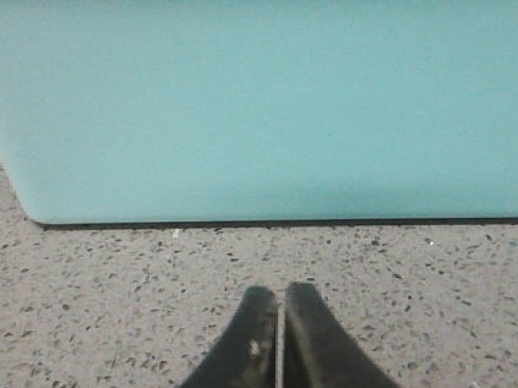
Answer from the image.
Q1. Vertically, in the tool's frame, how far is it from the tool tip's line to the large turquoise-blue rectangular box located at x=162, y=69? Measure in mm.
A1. Around 42 mm up, I think.

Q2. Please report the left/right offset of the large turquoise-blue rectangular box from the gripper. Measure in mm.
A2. Close to 32 mm to the left.

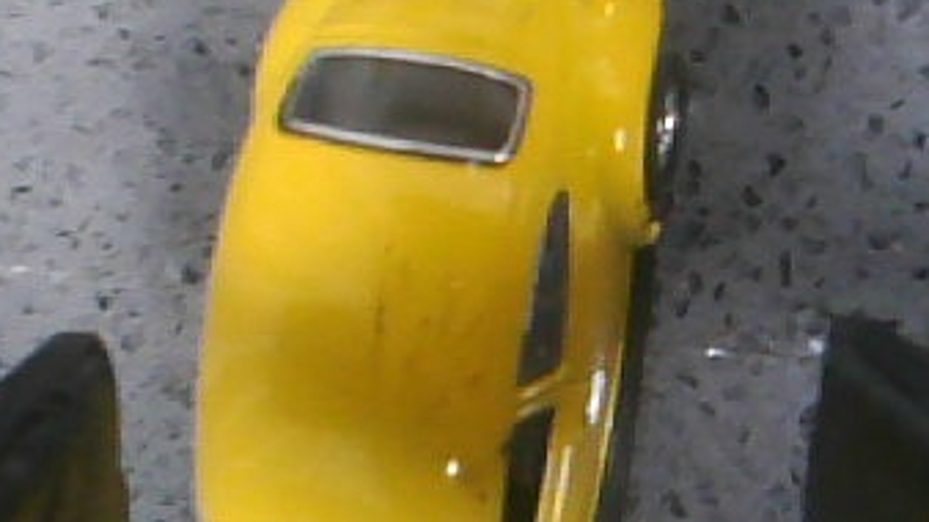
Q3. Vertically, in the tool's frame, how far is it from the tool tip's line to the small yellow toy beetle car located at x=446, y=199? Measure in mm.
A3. Around 17 mm up, I think.

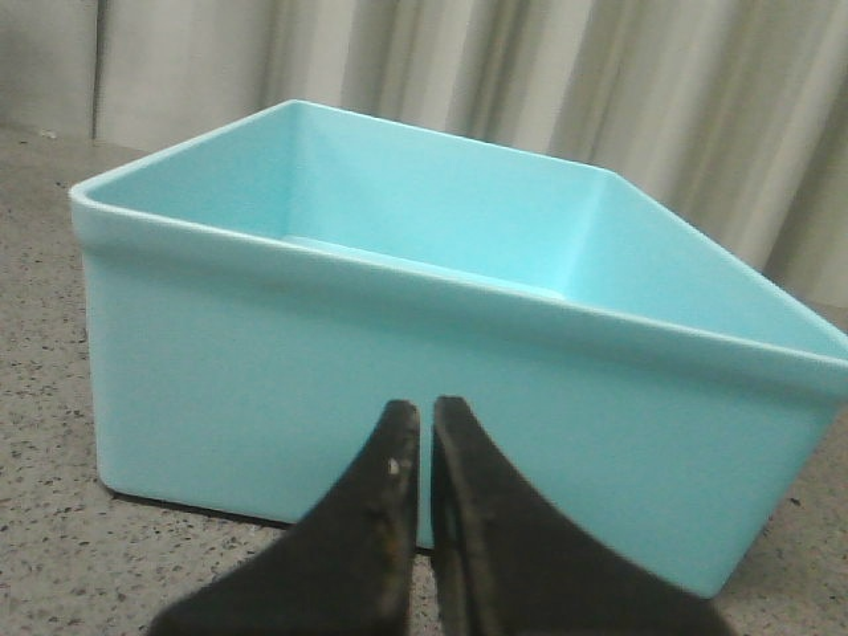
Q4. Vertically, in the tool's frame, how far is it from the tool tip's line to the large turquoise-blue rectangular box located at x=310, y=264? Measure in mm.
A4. Around 15 mm up, I think.

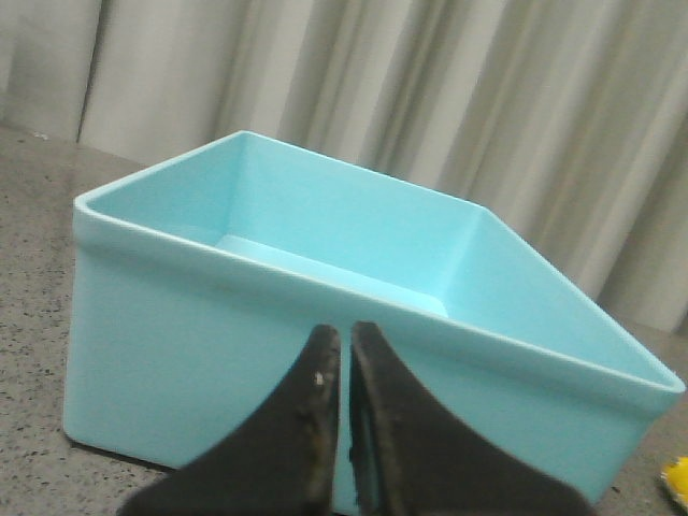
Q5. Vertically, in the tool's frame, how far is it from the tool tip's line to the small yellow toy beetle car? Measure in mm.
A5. Around 177 mm down, I think.

